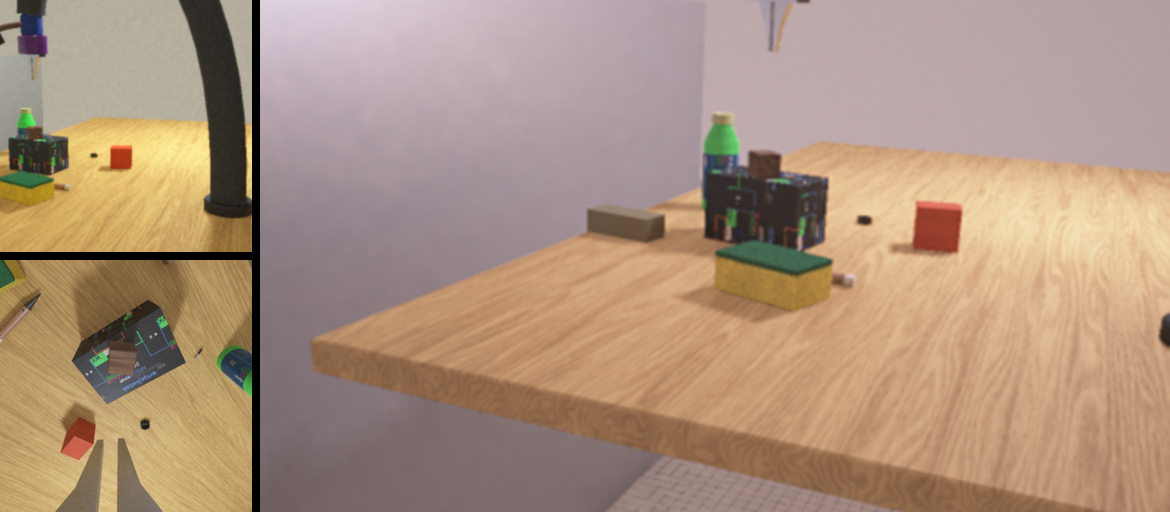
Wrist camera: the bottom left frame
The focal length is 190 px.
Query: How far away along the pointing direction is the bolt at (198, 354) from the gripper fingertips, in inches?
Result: Close to 9.0 inches.
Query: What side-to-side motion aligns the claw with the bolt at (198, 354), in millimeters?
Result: 143 millimeters to the right to line up with the bolt at (198, 354).
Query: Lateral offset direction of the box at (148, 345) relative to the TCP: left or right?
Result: It's right for the box at (148, 345).
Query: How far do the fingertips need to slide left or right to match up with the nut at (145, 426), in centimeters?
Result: 5.7 centimeters to the right.
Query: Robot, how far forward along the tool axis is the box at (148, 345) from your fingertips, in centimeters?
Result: 14.7 centimeters or so.
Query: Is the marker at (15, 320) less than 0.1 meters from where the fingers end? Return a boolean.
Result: False
